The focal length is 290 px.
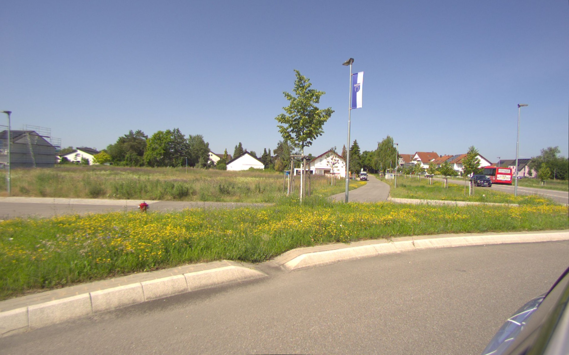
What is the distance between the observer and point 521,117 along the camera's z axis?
2094 cm

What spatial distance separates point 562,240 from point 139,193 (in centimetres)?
1865

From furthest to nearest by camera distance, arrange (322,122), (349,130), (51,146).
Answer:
(51,146) > (349,130) > (322,122)

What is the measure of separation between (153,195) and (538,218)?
1747 cm

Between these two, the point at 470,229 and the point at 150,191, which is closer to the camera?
the point at 470,229

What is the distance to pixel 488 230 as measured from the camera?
23.6 feet

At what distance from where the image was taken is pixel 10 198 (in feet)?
56.1

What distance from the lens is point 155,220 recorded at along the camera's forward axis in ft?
20.9

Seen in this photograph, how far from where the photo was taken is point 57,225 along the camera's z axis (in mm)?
5527

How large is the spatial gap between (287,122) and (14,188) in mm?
20433

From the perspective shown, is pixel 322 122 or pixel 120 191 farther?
pixel 120 191

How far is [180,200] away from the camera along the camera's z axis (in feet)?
57.4

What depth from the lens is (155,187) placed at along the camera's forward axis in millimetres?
20188

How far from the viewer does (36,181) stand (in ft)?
70.1

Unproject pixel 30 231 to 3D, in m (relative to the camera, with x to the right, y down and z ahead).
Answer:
(-4.11, 0.91, 4.82)

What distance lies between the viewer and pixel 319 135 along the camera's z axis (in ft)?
32.0

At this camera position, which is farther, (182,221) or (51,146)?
(51,146)

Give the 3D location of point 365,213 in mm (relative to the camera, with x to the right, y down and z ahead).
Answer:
(2367, 1051, 8189)

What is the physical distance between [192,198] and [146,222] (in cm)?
1182

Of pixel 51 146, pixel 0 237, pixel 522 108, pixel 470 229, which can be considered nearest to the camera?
pixel 0 237

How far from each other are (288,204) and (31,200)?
1625cm

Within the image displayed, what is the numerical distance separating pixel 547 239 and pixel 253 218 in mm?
6950

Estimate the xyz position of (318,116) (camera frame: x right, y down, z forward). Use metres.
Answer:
(1.14, -1.69, 9.00)
